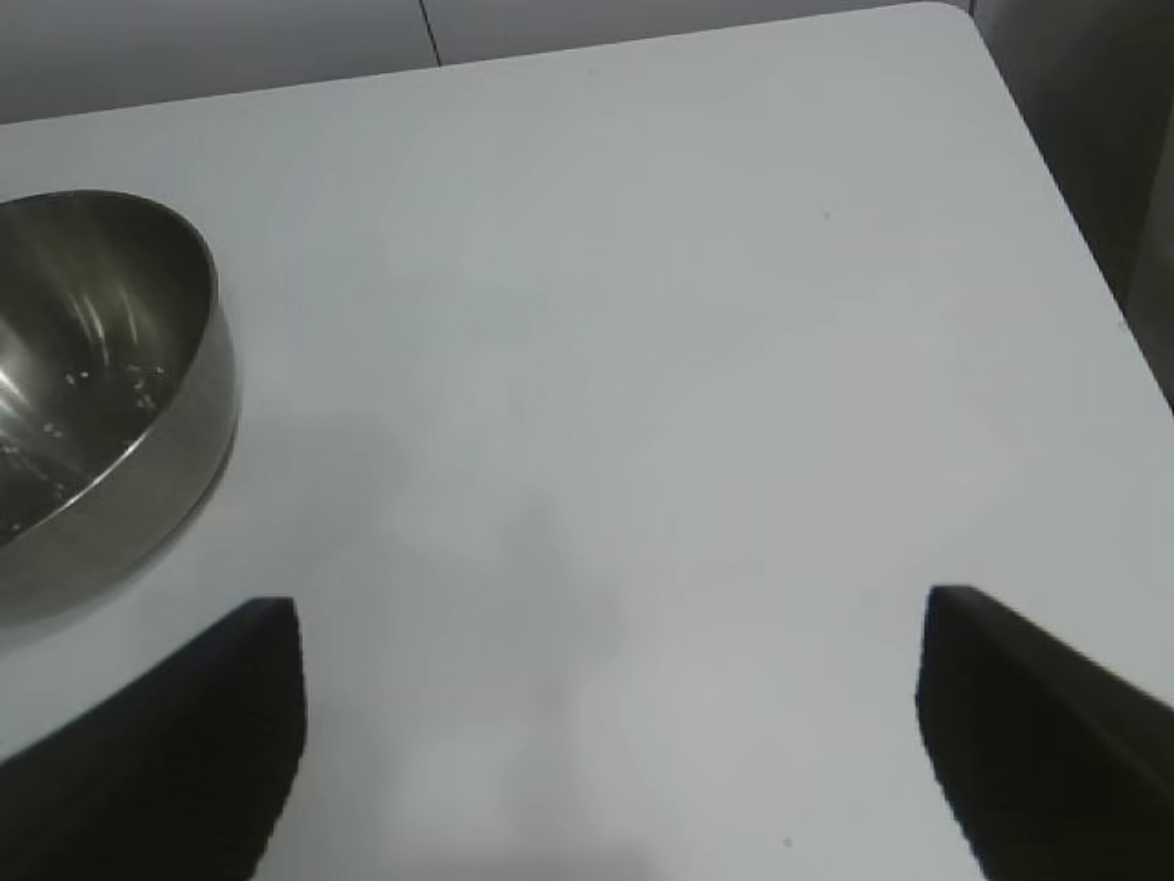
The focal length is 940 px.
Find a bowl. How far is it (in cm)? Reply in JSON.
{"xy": [175, 432], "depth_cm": 37.1}
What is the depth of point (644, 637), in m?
0.36
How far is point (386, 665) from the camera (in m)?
0.37
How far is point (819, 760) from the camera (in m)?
0.33
